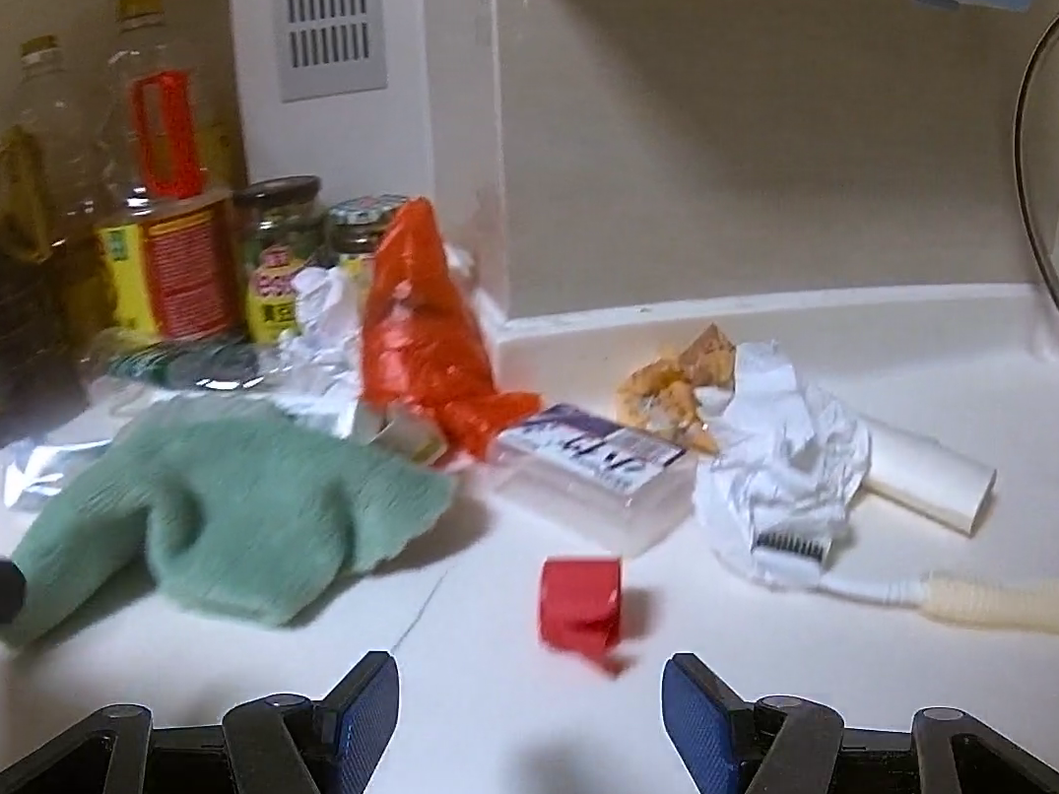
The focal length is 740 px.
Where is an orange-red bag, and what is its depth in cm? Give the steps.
Position in the image: (425, 343)
Opposite edges: (360, 377), (474, 313)
Apparent size = sqrt((474 - 360)^2 + (377 - 313)^2) = 131 px
True size ≈ 7.0 cm
Distance from the camera = focal length * true size / apparent size = 740 * 7.0 / 131 = 39.5 cm
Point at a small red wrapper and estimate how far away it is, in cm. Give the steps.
Position in the image: (582, 604)
Opposite edges: (579, 558), (579, 657)
Apparent size = 657 - 558 = 99 px
True size ≈ 3.5 cm
Distance from the camera = focal length * true size / apparent size = 740 * 3.5 / 99 = 26.2 cm
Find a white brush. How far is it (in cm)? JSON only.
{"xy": [1016, 604], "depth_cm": 25.3}
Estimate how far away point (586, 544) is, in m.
0.318
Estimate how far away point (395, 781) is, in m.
0.218
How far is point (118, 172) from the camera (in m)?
0.430
